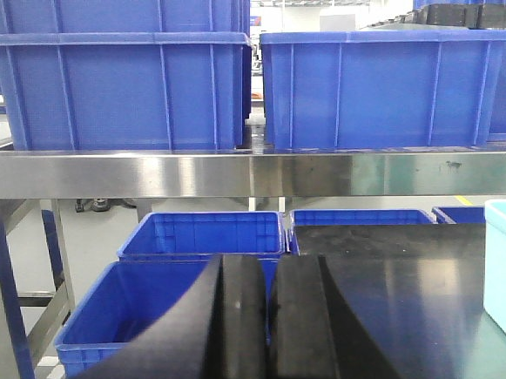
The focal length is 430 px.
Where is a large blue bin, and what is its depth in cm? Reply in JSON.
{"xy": [131, 294], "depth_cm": 102.2}
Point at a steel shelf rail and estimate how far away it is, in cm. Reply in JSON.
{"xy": [502, 169], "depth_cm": 57.1}
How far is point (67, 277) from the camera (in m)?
1.385
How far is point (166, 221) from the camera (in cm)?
128.3
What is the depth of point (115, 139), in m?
0.619
